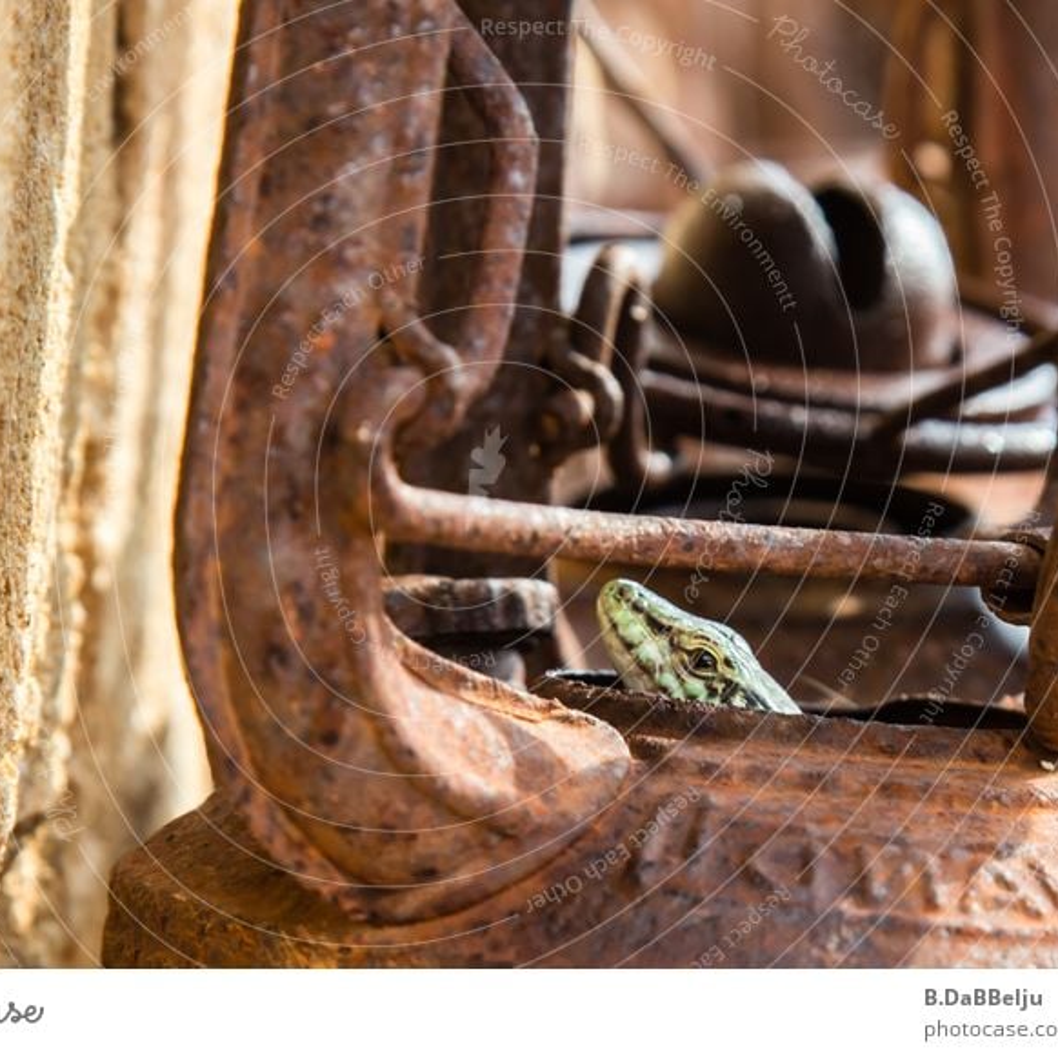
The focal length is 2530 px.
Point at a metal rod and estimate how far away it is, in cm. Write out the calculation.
Location: (691, 540)
Opposite edges: (380, 513), (1035, 573)
Apparent size = sqrt((1035 - 380)^2 + (573 - 513)^2) = 658 px
Actual size ≈ 6.0 cm
Depth = focal length * actual size / apparent size = 2530 * 6.0 / 658 = 23.1 cm
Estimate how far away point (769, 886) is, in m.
0.22
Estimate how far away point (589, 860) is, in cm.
22.3
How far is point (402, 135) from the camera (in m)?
0.21
